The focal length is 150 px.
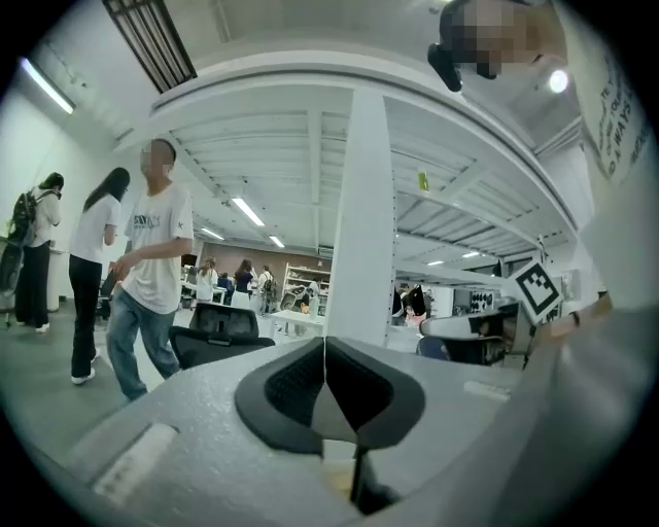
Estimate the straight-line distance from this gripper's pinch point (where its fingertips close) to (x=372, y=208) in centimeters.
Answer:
58.1

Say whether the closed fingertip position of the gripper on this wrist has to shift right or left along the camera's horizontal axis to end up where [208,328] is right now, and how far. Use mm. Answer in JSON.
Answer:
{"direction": "left", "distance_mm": 553}

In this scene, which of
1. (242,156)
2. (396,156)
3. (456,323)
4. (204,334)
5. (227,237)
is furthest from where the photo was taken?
(227,237)

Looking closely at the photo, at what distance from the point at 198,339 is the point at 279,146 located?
2137 mm

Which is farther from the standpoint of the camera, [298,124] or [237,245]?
[237,245]

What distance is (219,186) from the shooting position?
8.418 ft

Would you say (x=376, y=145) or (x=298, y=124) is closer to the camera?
(x=376, y=145)

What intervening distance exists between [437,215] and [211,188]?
351.3cm

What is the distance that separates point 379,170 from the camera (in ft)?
2.062

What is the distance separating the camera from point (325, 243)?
15.098 feet

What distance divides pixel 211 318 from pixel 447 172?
2.765 metres

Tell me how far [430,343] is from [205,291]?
11.803 feet

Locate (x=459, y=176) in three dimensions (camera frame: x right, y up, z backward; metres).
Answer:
(1.785, 1.150, -1.558)

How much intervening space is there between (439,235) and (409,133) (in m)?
1.110

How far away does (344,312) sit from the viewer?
0.529m

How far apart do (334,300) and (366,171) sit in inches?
22.23

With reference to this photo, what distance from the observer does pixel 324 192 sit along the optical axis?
102.87 inches

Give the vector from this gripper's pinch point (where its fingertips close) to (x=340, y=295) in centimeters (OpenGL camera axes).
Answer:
(3.8, -6.8, -42.7)

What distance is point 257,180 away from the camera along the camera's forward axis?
2.396m

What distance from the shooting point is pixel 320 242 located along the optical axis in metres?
4.551

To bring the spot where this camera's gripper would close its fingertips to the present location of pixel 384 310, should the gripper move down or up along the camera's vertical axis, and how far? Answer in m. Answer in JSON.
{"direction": "down", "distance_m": 0.125}

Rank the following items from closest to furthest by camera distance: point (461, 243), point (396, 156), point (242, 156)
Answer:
point (461, 243) < point (396, 156) < point (242, 156)

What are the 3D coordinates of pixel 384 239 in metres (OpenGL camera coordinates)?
(0.222, 0.087, -0.577)

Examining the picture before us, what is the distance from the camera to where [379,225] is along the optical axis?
0.585 m

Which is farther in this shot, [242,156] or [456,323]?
[242,156]

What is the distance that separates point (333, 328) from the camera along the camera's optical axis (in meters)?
0.518

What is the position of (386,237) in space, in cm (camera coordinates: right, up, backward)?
(23.1, 9.5, -57.9)
